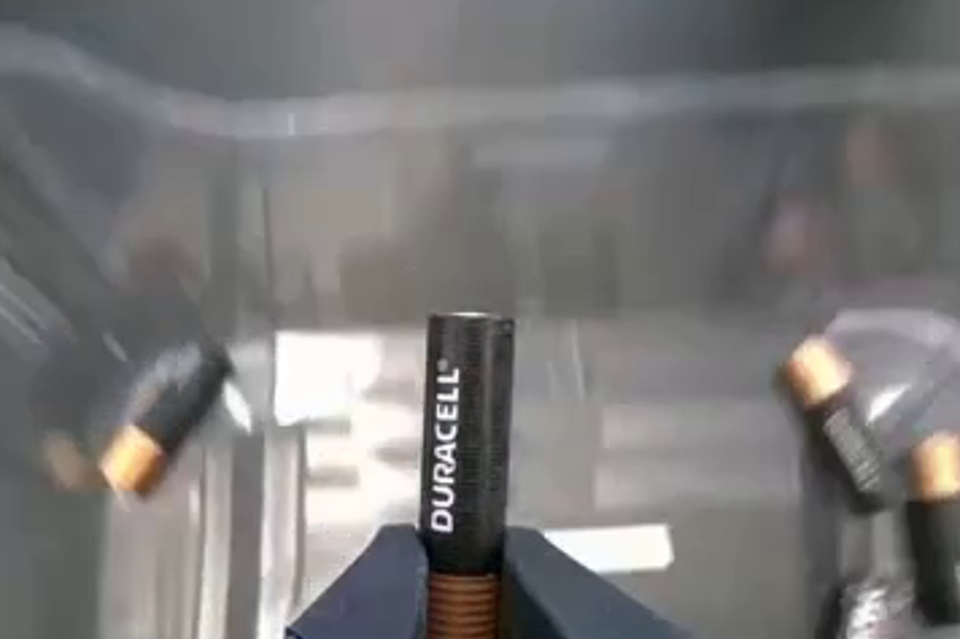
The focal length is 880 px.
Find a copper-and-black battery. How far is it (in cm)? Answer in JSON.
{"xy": [470, 338], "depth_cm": 10.0}
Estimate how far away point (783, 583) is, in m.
0.200
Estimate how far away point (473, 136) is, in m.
0.238
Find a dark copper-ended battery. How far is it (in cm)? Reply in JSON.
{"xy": [190, 373], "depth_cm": 22.2}
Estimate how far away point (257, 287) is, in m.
0.229
